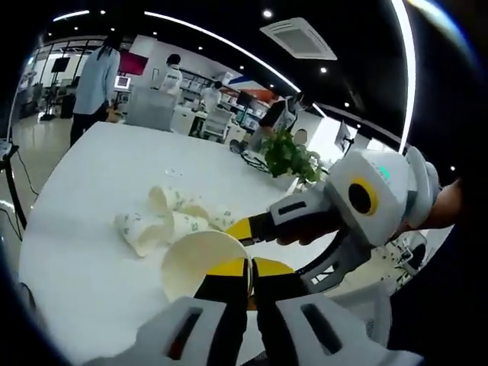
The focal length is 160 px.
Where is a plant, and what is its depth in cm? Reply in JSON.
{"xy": [287, 158], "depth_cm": 79.8}
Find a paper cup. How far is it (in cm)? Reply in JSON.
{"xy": [202, 251], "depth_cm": 11.6}
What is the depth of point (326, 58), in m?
1.701
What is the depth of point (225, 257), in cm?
11.9
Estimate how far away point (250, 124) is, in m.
5.496
